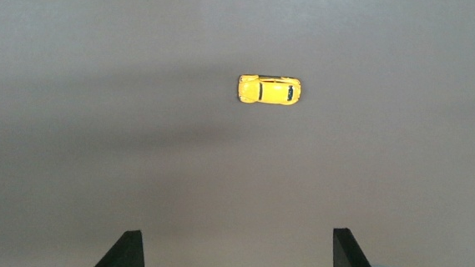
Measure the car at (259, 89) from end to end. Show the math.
True span ≈ 10.8 cm
Edges: (237, 88), (300, 92)
Span in pixels = √((300 − 237)² + (92 − 88)²) = 63 px
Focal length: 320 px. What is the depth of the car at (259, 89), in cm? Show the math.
Distance from the camera = focal length × true span / span in pixels = 320 × 10.8 / 63 = 54.9 cm
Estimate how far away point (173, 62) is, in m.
0.557
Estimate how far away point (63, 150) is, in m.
0.597
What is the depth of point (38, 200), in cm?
62.3
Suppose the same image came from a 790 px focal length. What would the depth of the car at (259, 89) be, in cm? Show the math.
Distance from the camera = focal length × true span / span in pixels = 790 × 10.8 / 63 = 135.4 cm
